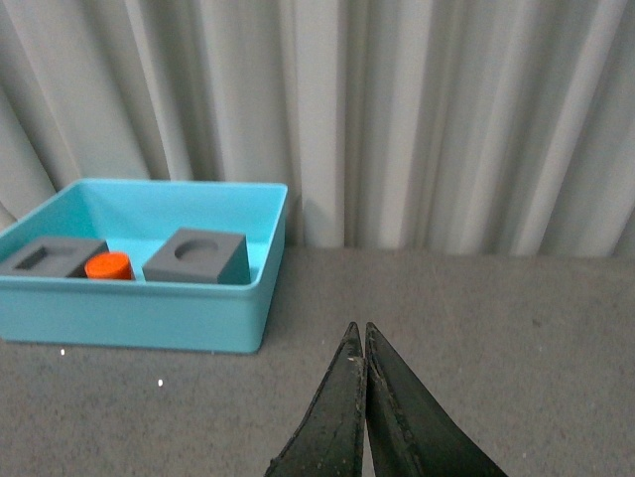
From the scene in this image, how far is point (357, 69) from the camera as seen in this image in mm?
511

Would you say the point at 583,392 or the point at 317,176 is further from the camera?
the point at 317,176

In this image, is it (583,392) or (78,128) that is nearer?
(583,392)

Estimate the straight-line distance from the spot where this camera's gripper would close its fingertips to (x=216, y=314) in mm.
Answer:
318

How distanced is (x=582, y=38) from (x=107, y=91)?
0.598 meters

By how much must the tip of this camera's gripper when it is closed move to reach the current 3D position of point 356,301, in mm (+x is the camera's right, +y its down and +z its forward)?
(41, 52, 410)

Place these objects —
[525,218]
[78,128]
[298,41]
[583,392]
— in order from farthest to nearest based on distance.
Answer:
[525,218]
[78,128]
[298,41]
[583,392]

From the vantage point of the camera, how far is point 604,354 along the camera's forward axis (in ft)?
1.434

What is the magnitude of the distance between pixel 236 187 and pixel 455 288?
339mm

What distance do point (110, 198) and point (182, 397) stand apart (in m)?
0.351

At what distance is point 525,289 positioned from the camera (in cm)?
53.4

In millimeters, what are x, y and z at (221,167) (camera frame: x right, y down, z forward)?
(-144, -113, 588)

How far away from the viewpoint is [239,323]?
40.1cm

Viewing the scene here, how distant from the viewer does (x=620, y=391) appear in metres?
0.395

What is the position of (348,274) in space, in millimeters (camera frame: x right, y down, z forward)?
(43, 44, 559)

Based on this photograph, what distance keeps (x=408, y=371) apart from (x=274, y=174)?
1.763ft

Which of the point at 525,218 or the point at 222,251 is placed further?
the point at 525,218

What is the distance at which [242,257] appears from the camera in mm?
487

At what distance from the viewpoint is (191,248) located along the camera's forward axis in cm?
48.3

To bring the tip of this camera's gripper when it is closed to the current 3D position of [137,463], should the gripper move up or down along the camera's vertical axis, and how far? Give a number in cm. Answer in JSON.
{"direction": "down", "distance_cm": 16.4}

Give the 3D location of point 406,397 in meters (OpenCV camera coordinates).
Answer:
(0.016, 0.028, 0.072)

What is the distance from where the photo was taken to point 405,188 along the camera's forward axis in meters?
0.571

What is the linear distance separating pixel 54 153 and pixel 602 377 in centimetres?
76.1

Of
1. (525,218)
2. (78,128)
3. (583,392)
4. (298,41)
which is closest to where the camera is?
(583,392)

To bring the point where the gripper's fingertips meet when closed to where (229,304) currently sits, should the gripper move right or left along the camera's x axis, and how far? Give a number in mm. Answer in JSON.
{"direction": "left", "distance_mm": 94}

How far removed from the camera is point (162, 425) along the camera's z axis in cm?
36.1

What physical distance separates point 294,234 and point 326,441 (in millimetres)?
597
